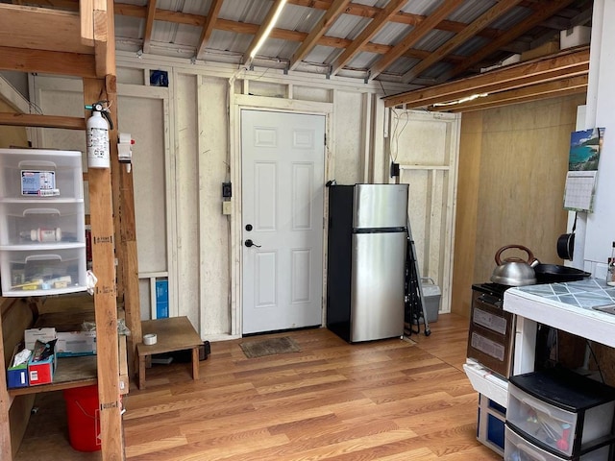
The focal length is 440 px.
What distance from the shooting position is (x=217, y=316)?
428 centimetres

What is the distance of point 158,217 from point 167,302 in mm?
778

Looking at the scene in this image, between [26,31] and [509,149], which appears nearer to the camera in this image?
[26,31]

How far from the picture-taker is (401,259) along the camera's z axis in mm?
4320

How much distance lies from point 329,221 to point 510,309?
254 cm

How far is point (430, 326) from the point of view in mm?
4852

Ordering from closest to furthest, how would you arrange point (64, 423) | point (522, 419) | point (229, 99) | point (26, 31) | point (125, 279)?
point (26, 31), point (522, 419), point (64, 423), point (125, 279), point (229, 99)

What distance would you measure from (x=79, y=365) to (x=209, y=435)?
0.93 m

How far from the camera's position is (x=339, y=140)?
4.62 meters

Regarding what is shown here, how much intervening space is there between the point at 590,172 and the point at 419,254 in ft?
8.95

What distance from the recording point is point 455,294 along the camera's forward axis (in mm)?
5355

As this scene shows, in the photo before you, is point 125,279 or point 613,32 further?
point 125,279

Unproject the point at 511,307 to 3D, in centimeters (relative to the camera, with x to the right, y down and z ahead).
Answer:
(102, 39, 218)

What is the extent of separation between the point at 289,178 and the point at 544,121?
8.24 feet

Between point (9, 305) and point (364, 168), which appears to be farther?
point (364, 168)

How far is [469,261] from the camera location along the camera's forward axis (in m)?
5.15

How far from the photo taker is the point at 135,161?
150 inches

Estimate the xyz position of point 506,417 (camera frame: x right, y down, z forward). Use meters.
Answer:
(1.04, 0.98, 2.29)

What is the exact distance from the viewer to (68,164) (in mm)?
1965

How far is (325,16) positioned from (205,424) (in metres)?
3.09

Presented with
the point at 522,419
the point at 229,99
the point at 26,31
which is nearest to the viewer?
the point at 26,31

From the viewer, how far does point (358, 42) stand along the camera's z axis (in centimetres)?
383

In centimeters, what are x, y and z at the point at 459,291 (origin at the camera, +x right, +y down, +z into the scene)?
(184, 74, 529)
